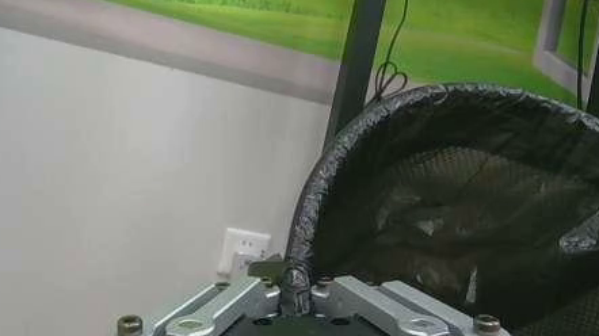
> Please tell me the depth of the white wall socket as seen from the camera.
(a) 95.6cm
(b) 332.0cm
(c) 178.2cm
a
